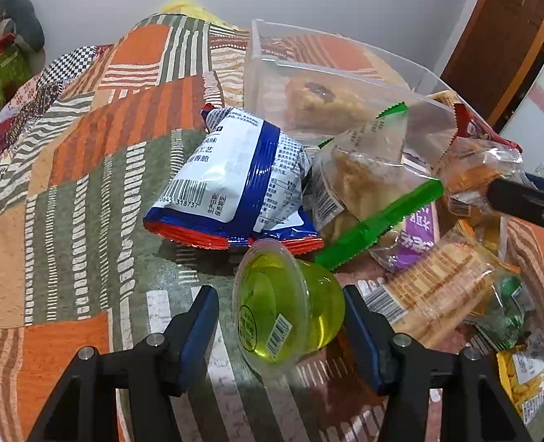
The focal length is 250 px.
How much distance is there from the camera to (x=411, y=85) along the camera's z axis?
28.8cm

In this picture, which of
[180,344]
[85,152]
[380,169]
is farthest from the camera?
[85,152]

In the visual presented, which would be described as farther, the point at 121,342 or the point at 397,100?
the point at 397,100

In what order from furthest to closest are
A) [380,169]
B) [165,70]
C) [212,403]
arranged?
[165,70], [380,169], [212,403]

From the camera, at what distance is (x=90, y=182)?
0.172 metres

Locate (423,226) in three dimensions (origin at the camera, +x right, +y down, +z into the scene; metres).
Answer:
(0.091, 0.003, 0.132)

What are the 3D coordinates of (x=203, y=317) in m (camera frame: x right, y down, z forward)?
(-0.026, 0.036, 0.088)

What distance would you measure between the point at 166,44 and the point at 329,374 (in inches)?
25.13

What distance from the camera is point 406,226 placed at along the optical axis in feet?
0.427

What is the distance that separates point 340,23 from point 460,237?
5.802 ft

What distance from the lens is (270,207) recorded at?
0.124 meters

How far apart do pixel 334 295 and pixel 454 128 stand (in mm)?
212

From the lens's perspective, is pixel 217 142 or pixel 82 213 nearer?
pixel 217 142

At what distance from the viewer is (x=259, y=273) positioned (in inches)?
3.90

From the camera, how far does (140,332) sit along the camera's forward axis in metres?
0.105

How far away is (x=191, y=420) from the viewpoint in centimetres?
8.4

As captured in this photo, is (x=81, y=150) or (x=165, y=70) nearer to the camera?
(x=81, y=150)

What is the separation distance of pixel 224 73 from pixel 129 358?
321 millimetres

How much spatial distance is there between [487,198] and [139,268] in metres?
0.199

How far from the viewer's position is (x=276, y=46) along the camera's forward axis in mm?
252

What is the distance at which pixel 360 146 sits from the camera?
123 millimetres

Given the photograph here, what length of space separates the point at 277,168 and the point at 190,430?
0.135 metres

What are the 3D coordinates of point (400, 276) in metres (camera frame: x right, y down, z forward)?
(0.065, 0.028, 0.114)
